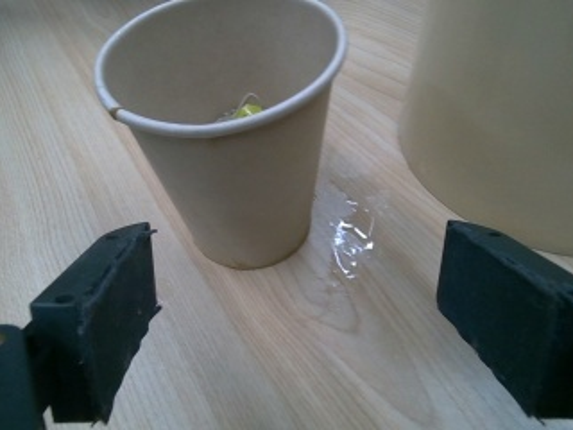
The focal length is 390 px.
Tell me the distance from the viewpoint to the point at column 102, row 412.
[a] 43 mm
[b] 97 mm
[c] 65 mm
[c]
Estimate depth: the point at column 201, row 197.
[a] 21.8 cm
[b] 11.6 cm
[b]
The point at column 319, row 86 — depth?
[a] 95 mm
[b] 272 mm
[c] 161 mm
[a]
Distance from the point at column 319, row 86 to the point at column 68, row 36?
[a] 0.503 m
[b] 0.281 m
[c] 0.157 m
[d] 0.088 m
[b]
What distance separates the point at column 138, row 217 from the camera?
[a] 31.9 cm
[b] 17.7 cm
[b]
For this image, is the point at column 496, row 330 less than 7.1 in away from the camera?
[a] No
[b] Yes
[b]
